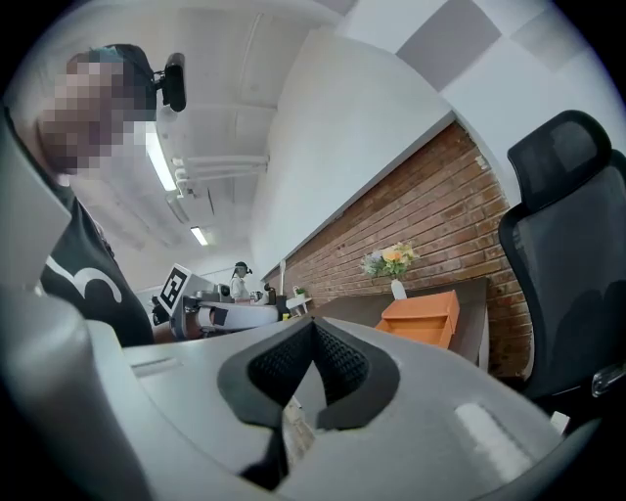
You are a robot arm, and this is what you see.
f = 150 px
Query: In this picture, how far from the camera is the orange box at (426, 317)?
Result: About 1.2ft
Query: What's the spatial distance between the spot at pixel (298, 228) and the orange box at (426, 317)?
Result: About 4.4ft
Query: Length of the straight line joining the spot at pixel (431, 288) and the spot at pixel (220, 210)?
Result: About 12.8ft
Query: Which lies at the greater depth: the spot at pixel (220, 210) or the spot at pixel (298, 228)?
Result: The spot at pixel (220, 210)
Query: How far is the spot at pixel (221, 169) from me, looking through this camera?
Result: About 5.5ft
Query: What depth does the camera see the spot at pixel (319, 176) at?
Result: About 3.5ft
